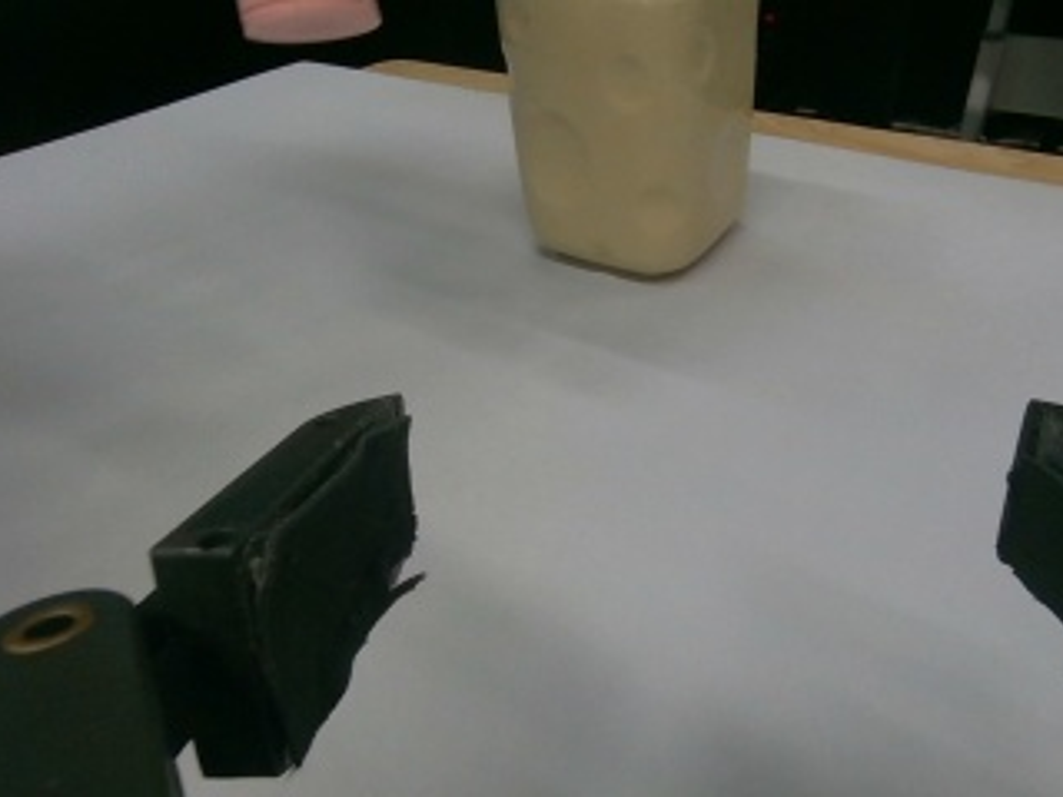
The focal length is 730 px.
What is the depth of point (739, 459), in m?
0.22
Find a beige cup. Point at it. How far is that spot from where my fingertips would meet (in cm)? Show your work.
Where the fingertips would meet: pixel (690, 439), depth ≈ 11.2 cm
Beige cup: pixel (629, 124), depth ≈ 26.0 cm
Ahead = object depth - fingertip depth = 26.0 - 11.2 = 14.8 cm
Right of the fingertips ≈ -1.0 cm
Down from the fingertips ≈ -10.5 cm
Distance = √(ahead² + right² + down²) = √(14.8² + (-1.0)² + (-10.5)²) = 18.2 cm
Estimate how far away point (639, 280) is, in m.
0.31
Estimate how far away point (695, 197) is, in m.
0.28
